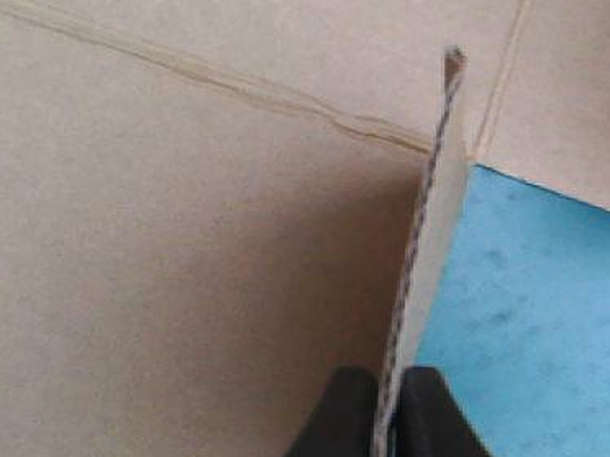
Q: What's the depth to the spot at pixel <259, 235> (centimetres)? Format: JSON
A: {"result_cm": 17.6}
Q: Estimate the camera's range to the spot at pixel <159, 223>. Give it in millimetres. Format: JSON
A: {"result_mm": 175}
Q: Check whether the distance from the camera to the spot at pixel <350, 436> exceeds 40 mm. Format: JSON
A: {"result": true}
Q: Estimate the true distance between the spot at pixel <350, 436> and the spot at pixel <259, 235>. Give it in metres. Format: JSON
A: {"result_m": 0.084}
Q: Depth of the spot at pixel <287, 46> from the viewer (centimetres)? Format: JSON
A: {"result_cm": 17.6}
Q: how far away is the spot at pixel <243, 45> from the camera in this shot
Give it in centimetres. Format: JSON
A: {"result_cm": 17.6}
